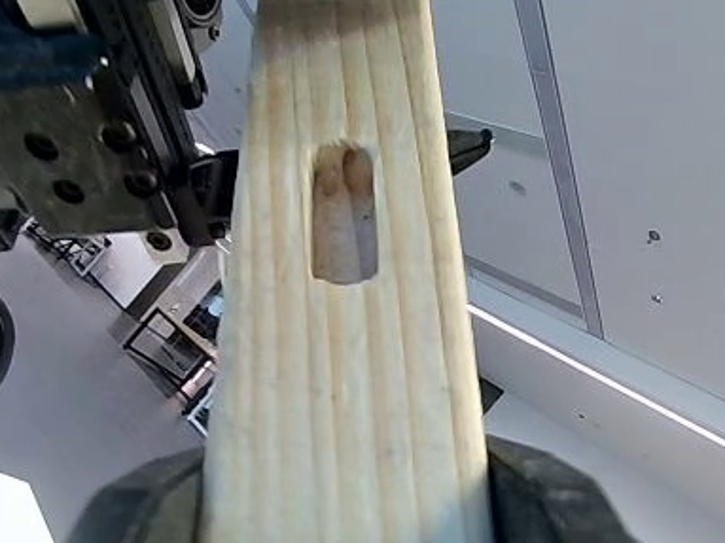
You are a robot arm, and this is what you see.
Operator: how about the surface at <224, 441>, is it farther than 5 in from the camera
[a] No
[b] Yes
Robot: [a]
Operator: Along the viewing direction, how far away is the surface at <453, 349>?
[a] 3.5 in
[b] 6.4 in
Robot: [a]
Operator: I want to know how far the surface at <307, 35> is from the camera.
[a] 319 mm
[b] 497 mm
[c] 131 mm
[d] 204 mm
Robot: [c]
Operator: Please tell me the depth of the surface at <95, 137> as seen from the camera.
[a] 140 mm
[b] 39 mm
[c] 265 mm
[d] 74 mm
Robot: [a]
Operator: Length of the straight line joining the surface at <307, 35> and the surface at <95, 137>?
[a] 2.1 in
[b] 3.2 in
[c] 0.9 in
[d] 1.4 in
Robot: [a]
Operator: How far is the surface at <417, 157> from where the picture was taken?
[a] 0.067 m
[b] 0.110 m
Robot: [b]
